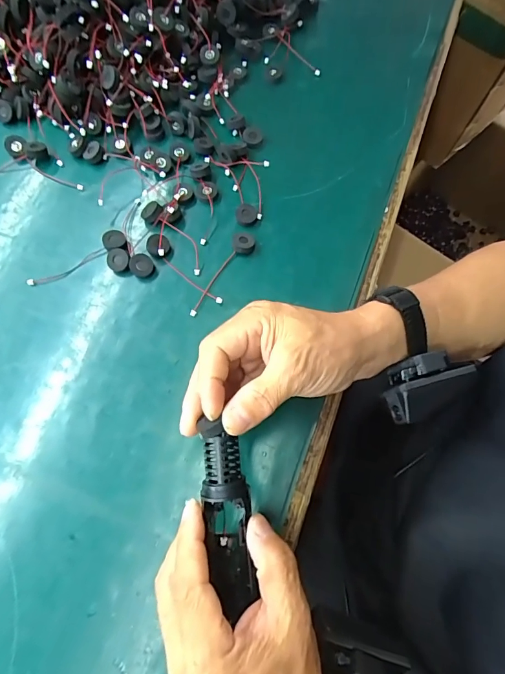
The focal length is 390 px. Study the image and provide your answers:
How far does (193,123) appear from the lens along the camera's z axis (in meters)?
0.391

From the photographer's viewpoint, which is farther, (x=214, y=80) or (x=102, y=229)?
(x=214, y=80)

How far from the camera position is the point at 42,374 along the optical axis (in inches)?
13.22

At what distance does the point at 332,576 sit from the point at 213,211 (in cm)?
40.4

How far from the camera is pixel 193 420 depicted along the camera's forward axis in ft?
0.849

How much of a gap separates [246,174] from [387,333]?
0.224m

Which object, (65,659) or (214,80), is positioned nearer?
(65,659)

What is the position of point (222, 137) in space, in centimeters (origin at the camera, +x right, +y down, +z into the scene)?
(-3.1, -21.3, 40.9)

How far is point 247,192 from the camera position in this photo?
0.386 meters

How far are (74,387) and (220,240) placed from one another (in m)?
0.184

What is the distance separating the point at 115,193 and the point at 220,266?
0.131 metres

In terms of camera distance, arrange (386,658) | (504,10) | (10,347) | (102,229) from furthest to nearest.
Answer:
(504,10) > (102,229) > (10,347) > (386,658)

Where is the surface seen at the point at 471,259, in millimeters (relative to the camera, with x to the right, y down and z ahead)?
(190, -67, 330)

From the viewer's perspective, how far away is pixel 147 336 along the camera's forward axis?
0.345 meters

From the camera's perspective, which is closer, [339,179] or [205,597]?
[205,597]

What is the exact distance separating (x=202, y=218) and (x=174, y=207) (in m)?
0.030

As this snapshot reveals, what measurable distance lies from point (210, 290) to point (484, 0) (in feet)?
2.492

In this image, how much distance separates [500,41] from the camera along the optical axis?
2.245 feet

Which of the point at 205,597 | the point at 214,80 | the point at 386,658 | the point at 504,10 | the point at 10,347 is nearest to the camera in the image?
the point at 205,597

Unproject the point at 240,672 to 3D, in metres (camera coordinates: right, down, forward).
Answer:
(-0.006, 0.175, 0.210)

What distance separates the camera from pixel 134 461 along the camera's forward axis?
1.037 feet

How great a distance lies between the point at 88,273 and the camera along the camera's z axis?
0.363m

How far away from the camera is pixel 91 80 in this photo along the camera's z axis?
0.379 m
